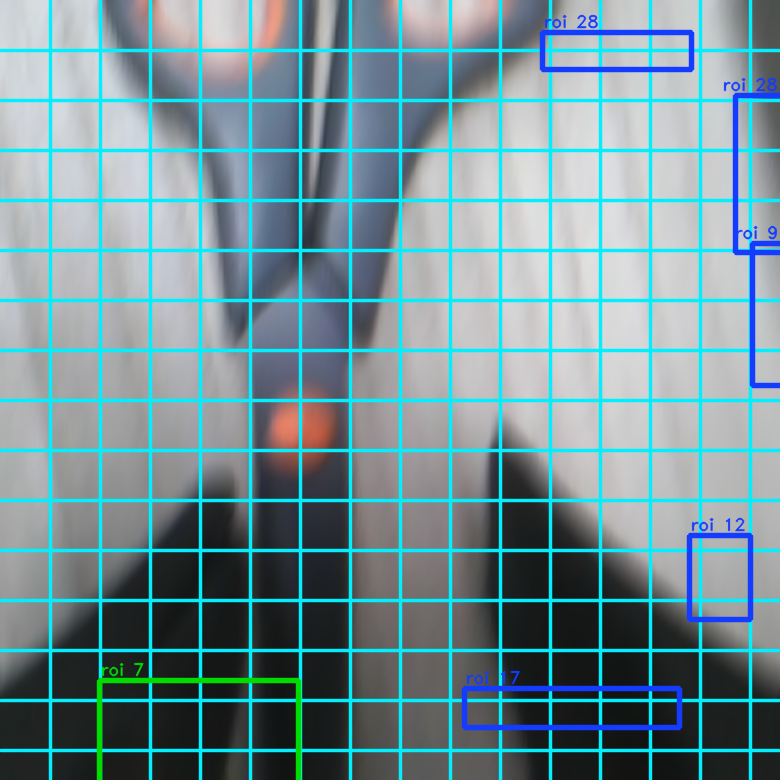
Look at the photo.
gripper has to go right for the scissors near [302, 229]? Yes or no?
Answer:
no
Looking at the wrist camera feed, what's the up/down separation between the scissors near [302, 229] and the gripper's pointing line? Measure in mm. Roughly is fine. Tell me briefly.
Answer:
Just 25 mm up.
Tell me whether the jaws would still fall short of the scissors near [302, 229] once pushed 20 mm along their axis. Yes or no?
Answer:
yes
